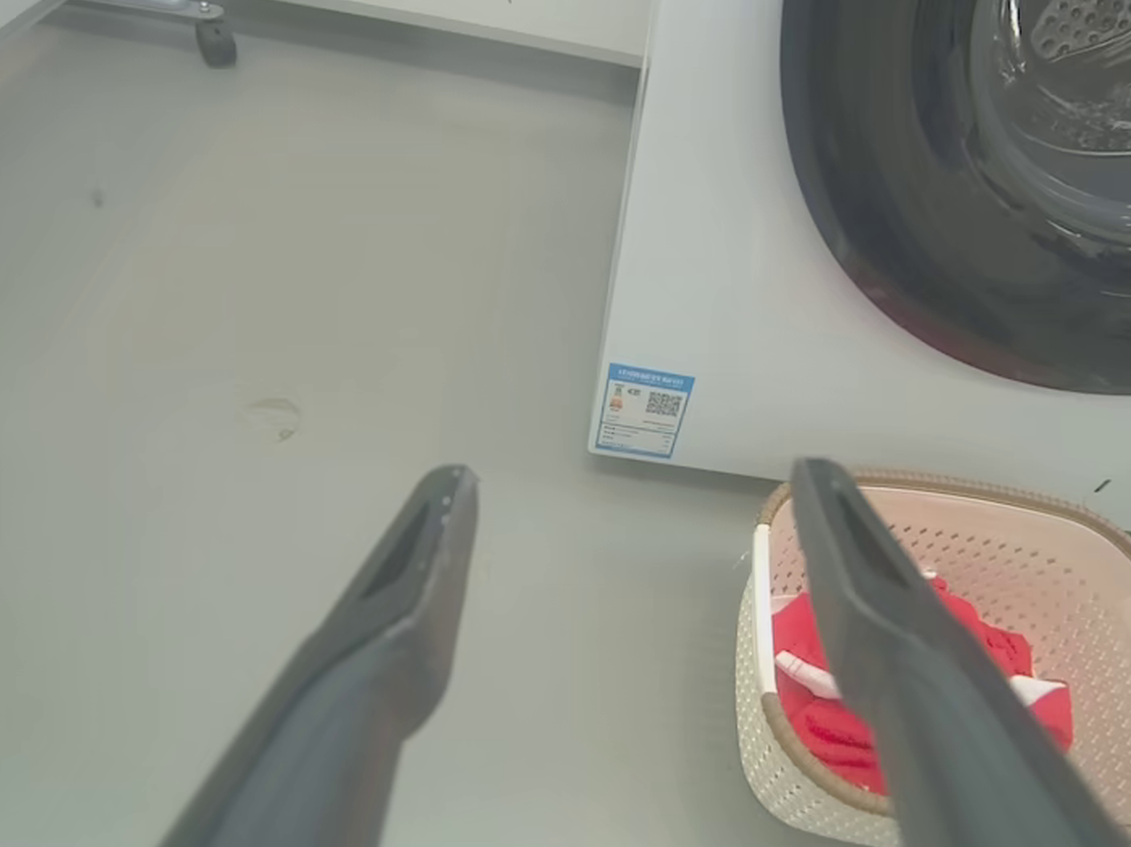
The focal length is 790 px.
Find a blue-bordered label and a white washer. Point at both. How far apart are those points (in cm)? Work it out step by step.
Blue-bordered label: at (644, 405), depth ≈ 64.5 cm
White washer: at (759, 370), depth ≈ 60.3 cm
Difference in the image plane ≈ 9.1 cm
Depth difference = 64.5 − 60.3 = 4.2 cm
Total distance = √(difference in the image plane² + depth difference²) = √(9.1² + 4.2²) = 10.0 cm
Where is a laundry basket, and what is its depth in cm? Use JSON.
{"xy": [1060, 579], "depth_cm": 61.1}
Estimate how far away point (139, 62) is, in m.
1.04
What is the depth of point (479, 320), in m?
0.82
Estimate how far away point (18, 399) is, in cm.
66.7
